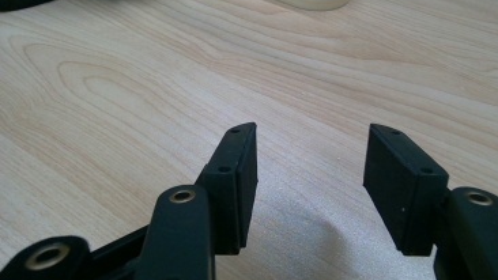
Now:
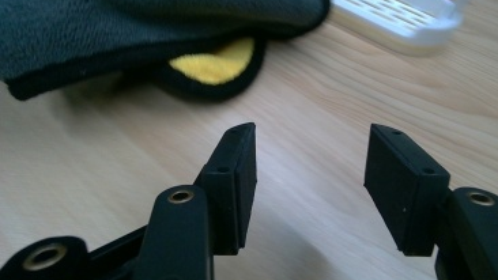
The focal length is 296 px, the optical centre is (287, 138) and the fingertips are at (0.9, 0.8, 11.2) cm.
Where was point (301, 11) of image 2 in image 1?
out of view
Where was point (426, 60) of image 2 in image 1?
[329, 12]
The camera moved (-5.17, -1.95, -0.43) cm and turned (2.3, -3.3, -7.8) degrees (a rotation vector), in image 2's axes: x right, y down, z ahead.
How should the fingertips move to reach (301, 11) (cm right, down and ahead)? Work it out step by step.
Same point in image 1: out of view, so can't triangulate
Depth by eye ≈ 19.2 cm
Right of the camera = (x − centre x) × depth / focal length = (301 − 287) × 19.2 / 296 = 0.9 cm
Down from the camera = (y − centre y) × depth / focal length = (11 − 138) × 19.2 / 296 = -8.2 cm
Offset = (right, down, depth) − fingertips = (0.9, -8.2, 19.2) − (0.9, 0.8, 11.2) = (0.0, -9.0, 8.0) cm
Between the fingers? no
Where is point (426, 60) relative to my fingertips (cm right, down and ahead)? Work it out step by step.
Same point in image 1: (329, 12)
Lens distortion: small
With the camera's turn undone = (329, 12) rotated by (-2.3, 3.3, 7.8) degrees = (362, 32)
Shift in x = 362 − 426 = -64 px
Pixels from centre = 362 − 287 = 75 px
Depth = (focal length × move right − pixels from centre × move ahead) / shift = (296 × (-5.17) − 75 × (-0.43)) / (-64) = (-1530.32 − (-32.25)) / (-64) = -1498.07 / (-64) = 23.4 cm
Right of the camera = (x − centre x) × depth / focal length = (426 − 287) × 23.4 / 296 = 11.0 cm
Down from the camera = (y − centre y) × depth / focal length = (60 − 138) × 23.4 / 296 = -6.2 cm
Offset = (right, down, depth) − fingertips = (11.0, -6.2, 23.4) − (0.9, 0.8, 11.2) = (10.1, -7.0, 12.2) cm
Between the fingers? no
